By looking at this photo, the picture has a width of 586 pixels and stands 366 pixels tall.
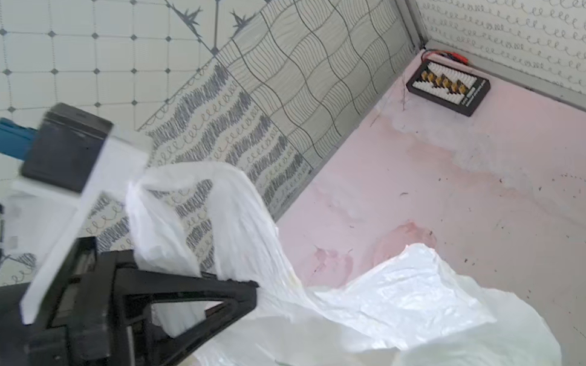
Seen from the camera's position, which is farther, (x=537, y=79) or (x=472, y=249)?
(x=537, y=79)

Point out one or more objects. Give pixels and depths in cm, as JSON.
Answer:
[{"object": "black connector board", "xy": [448, 87], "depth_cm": 66.3}]

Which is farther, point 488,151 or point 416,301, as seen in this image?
point 488,151

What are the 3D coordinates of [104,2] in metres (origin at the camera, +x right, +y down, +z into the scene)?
(-0.212, -0.199, 0.541)

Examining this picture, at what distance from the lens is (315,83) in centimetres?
74.4

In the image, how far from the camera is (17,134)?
21.8 cm

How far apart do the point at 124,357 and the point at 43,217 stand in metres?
0.080

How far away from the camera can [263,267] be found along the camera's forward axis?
276 mm

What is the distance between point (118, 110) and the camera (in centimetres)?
60.3

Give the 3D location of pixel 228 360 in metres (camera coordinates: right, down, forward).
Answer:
(-0.037, 0.107, 0.286)

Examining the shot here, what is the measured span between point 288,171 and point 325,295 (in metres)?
0.526

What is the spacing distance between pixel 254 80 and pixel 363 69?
23.0cm

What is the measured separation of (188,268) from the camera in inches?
10.28

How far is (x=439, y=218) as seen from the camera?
57.9cm

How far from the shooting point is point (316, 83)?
74.4 cm

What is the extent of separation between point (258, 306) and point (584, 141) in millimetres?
504

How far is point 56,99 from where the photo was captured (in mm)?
566

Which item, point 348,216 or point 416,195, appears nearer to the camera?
point 416,195
